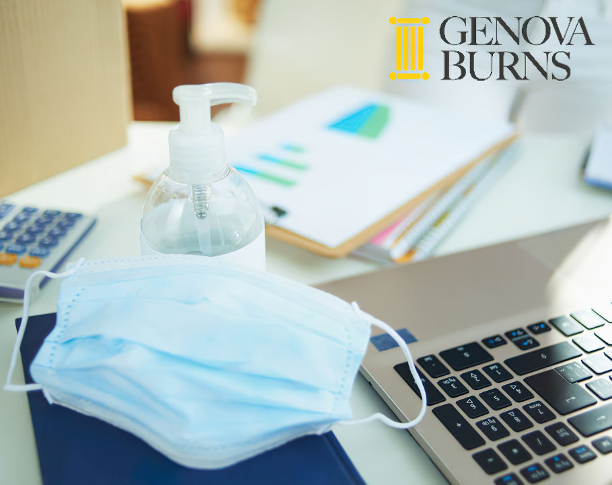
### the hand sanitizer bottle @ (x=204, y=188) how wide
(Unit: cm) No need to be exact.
~6cm

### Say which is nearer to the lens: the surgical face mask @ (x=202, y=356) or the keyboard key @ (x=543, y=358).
the surgical face mask

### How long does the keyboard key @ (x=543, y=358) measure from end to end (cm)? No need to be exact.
~4cm

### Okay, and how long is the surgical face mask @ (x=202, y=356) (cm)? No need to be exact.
~20cm

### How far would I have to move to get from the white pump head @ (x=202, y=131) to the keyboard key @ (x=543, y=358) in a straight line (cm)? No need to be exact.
~23cm

